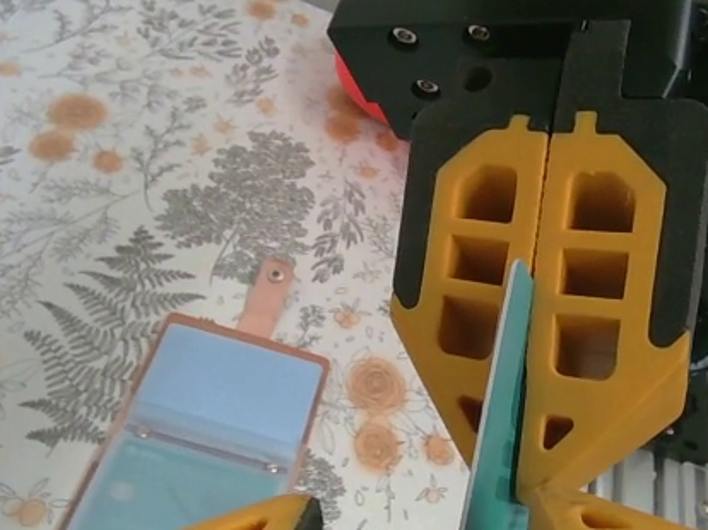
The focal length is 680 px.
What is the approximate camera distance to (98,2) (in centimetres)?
60.7

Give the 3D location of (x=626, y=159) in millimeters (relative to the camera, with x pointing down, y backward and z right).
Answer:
(-17, -107, 45)

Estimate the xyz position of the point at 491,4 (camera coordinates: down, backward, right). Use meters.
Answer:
(-0.049, -0.126, 0.026)

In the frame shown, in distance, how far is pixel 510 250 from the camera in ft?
0.376

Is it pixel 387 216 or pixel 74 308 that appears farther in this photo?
pixel 387 216

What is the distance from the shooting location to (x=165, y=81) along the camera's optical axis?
562 millimetres

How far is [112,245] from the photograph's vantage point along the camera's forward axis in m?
0.452

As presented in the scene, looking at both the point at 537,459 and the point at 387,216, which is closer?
the point at 537,459

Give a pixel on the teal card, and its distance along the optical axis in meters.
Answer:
(495, 522), 0.106 meters

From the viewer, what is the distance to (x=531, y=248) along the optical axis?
11.3 centimetres

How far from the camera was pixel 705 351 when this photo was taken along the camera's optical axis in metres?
0.444

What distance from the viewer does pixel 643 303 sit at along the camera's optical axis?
0.339 ft

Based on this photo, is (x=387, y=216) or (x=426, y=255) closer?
(x=426, y=255)

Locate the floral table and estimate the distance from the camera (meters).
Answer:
[41, 120], 0.506 meters

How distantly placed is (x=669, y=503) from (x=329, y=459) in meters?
0.224

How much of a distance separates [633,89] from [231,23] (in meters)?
0.583

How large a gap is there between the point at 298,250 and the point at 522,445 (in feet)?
1.252

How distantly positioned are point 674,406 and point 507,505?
3.4cm

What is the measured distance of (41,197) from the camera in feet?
1.520

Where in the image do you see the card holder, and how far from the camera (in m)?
[197, 436], 0.370 m
